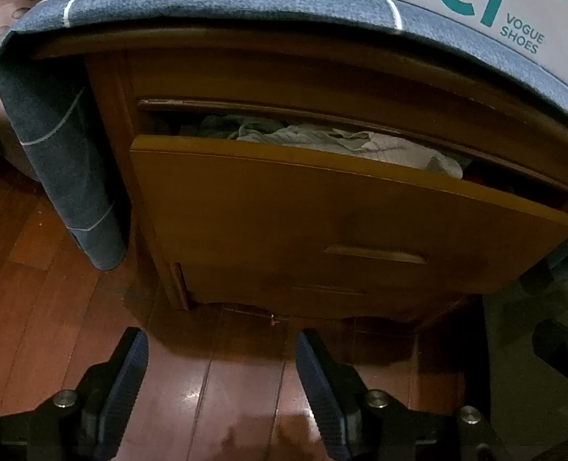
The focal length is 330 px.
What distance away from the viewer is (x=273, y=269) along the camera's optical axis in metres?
0.32

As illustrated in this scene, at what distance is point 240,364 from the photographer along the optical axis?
0.49 m

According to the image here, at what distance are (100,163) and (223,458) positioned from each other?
43.4 cm

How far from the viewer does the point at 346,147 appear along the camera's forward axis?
0.684 ft

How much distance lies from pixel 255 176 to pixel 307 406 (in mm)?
408

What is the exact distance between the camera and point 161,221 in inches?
9.82

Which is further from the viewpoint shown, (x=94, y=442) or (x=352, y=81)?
(x=352, y=81)

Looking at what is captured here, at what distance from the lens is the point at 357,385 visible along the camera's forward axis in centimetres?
8.3

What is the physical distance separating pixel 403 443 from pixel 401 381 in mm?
530

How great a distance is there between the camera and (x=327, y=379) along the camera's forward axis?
86 millimetres

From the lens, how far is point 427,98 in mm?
179

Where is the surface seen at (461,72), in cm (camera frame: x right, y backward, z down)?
(9.1, -13.3, -7.6)

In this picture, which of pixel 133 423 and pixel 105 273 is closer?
pixel 133 423

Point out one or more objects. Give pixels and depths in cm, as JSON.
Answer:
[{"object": "blue cloth", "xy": [54, 132], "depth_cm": 16.8}]

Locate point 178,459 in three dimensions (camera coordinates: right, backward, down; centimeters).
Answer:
(-14.1, -38.7, 34.1)

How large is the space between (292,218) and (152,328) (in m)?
0.37

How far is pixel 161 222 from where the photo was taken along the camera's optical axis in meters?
0.25

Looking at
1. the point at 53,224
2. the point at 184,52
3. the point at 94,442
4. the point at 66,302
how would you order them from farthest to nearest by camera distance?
the point at 53,224
the point at 66,302
the point at 184,52
the point at 94,442
